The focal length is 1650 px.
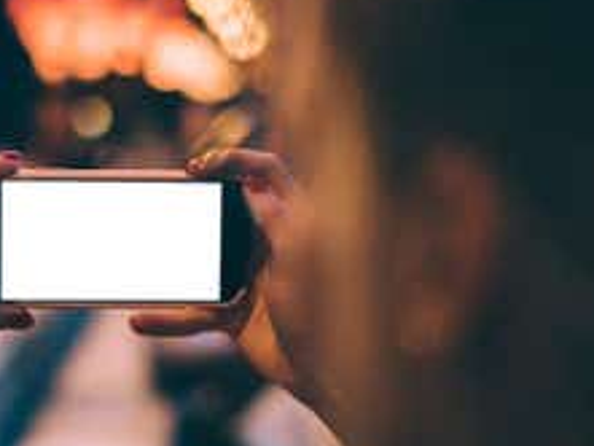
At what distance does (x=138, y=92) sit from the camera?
35.4 metres

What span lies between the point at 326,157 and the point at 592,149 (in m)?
0.13

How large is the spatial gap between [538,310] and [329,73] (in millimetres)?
146

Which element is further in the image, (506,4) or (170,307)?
(170,307)

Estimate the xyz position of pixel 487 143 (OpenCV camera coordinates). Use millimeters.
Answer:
(85, -36, 749)

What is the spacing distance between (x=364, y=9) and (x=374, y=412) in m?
0.20

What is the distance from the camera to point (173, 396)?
8.55 meters

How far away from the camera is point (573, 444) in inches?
30.9

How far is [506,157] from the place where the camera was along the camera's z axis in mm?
748

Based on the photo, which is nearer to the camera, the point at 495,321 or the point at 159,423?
the point at 495,321

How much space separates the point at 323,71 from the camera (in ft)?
2.59

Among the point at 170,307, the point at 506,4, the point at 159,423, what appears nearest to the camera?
the point at 506,4

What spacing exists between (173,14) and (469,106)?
188 ft

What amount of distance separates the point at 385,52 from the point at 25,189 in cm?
72

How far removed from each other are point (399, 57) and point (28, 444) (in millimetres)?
6552

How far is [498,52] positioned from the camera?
73 centimetres

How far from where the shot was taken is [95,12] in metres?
72.1

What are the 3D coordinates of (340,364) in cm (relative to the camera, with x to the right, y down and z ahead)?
(2, 7, 82)

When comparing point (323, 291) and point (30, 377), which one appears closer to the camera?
point (323, 291)

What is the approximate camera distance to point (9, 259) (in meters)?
1.39

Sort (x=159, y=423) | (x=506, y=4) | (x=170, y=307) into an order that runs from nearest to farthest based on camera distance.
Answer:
1. (x=506, y=4)
2. (x=170, y=307)
3. (x=159, y=423)

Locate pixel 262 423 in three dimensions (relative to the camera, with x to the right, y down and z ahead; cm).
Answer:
(-21, 117, 975)

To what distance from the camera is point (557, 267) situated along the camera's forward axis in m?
0.75
